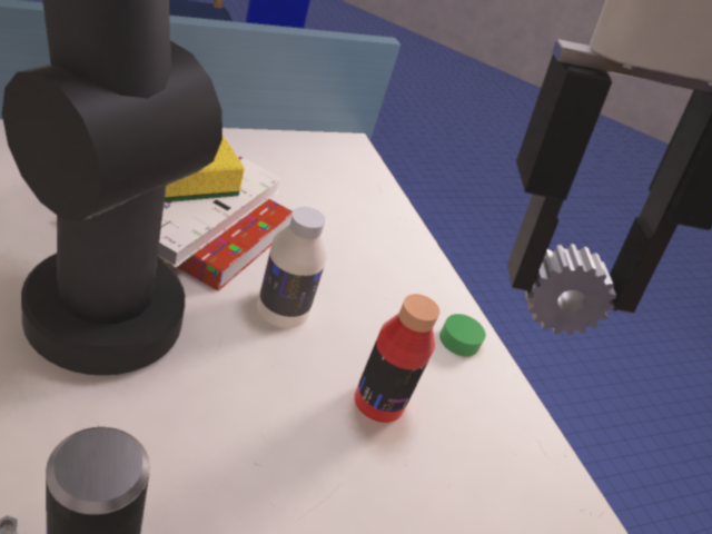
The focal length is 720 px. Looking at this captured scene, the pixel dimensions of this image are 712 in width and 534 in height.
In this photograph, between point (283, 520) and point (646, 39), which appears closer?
point (646, 39)

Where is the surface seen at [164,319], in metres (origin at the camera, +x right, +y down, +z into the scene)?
(-0.161, 0.044, 0.594)

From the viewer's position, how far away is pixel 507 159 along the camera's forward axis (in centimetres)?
284.5

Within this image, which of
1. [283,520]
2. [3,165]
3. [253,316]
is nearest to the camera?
[283,520]

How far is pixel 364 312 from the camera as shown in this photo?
72.3 cm

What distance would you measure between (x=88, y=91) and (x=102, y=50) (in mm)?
27

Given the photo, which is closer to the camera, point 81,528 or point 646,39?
point 646,39

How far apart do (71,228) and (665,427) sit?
1779mm

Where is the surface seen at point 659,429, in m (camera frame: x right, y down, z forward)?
(0.785, 0.423, 1.895)

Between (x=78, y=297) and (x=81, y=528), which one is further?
(x=78, y=297)

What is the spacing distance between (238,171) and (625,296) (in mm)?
463

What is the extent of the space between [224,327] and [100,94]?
0.27 m

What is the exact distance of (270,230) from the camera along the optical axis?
0.74m

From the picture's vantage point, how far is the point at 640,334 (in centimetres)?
219.3

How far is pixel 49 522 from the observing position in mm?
377

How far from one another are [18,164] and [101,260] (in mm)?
90

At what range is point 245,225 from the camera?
0.74 m

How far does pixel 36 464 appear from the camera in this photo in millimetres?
503

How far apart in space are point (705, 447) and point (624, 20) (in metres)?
1.89

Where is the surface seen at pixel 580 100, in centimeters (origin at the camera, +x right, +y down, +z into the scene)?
(8.9, -6.6, 28.8)

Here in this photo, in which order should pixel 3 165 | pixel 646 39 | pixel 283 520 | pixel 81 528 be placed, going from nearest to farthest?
pixel 646 39
pixel 81 528
pixel 283 520
pixel 3 165

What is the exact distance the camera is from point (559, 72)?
295 millimetres

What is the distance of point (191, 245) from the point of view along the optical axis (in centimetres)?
67.2
